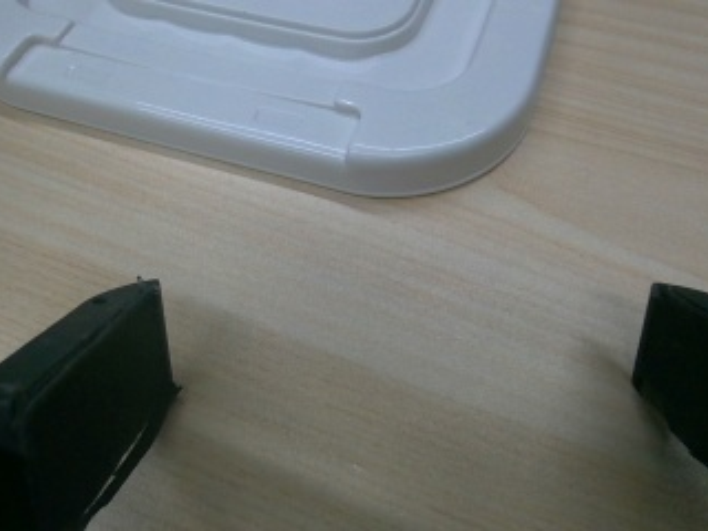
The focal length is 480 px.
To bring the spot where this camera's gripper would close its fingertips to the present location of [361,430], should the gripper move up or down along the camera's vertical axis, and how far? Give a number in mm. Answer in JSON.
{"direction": "down", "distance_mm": 25}

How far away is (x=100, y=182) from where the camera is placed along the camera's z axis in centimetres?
12.1

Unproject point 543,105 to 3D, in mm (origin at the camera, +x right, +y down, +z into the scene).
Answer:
(52, -44, 130)

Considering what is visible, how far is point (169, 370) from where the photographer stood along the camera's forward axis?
81mm

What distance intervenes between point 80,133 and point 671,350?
0.468 feet

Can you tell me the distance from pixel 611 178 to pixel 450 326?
5.8cm

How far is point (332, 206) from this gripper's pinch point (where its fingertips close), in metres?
0.026

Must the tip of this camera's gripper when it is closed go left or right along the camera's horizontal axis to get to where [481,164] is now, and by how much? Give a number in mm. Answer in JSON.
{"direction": "right", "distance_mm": 21}

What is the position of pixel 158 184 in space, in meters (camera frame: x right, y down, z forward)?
(-0.049, -0.020, 0.120)

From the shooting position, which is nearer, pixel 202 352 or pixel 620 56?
pixel 202 352

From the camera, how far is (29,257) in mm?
111

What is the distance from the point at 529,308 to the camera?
0.104 meters

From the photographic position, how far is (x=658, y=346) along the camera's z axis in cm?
7.9

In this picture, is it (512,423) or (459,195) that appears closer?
(512,423)

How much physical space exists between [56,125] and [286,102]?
6.5cm

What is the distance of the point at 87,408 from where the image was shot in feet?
0.198

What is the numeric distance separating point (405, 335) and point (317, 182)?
4.3cm

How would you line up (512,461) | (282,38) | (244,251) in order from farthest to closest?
(282,38), (244,251), (512,461)

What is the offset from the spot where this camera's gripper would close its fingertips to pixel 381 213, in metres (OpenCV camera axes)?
(-0.003, -0.019, 0.003)

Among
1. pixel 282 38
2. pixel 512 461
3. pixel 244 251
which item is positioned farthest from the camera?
pixel 282 38

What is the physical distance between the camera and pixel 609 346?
100 mm

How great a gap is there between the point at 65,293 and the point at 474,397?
9.1 cm

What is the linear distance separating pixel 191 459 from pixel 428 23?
12.6 cm

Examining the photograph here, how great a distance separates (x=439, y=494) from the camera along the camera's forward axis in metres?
0.087

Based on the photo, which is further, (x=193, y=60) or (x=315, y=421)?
(x=193, y=60)

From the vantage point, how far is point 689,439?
0.243 ft

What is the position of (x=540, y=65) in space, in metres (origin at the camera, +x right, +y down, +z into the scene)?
(0.048, -0.052, 0.123)
